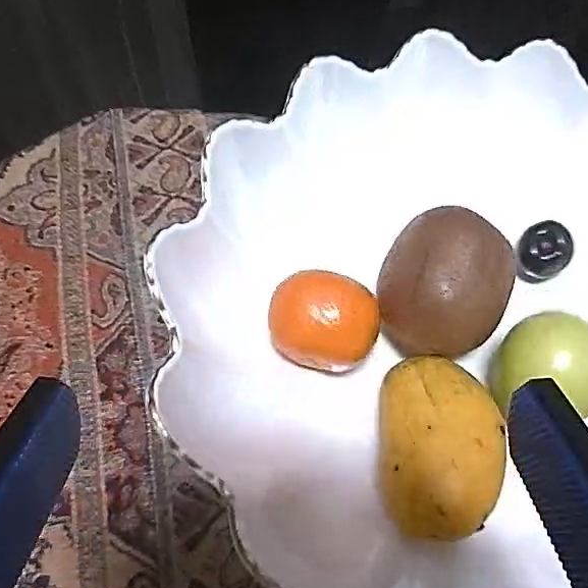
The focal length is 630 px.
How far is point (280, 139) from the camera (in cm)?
28.5
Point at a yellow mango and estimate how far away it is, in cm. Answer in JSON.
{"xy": [441, 448], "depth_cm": 21.2}
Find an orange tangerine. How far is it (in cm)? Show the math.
Position in the image: (324, 321)
Edges: (269, 307), (377, 334)
Apparent size = sqrt((377 - 269)^2 + (334 - 307)^2) = 111 px
Real size ≈ 4.4 cm
Depth = focal length * real size / apparent size = 630 * 4.4 / 111 = 25.0 cm
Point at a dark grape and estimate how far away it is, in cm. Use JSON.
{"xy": [546, 250], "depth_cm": 27.7}
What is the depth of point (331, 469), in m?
0.234
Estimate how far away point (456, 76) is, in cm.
30.9
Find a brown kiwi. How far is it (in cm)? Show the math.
Position in the image: (446, 280)
Edges: (409, 356), (480, 215)
Apparent size = sqrt((480 - 409)^2 + (356 - 215)^2) = 158 px
Real size ≈ 6.5 cm
Depth = focal length * real size / apparent size = 630 * 6.5 / 158 = 25.9 cm
